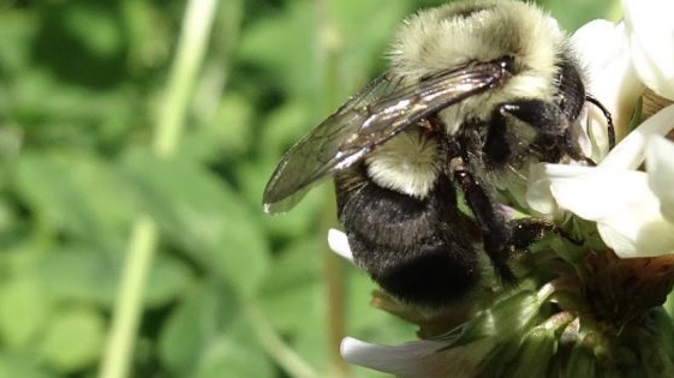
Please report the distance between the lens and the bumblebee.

0.093 m.

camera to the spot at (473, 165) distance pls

0.093 m.

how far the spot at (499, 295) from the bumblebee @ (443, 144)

0.007 m.

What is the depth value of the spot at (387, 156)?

0.092 m.

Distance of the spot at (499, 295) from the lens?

0.095 m.

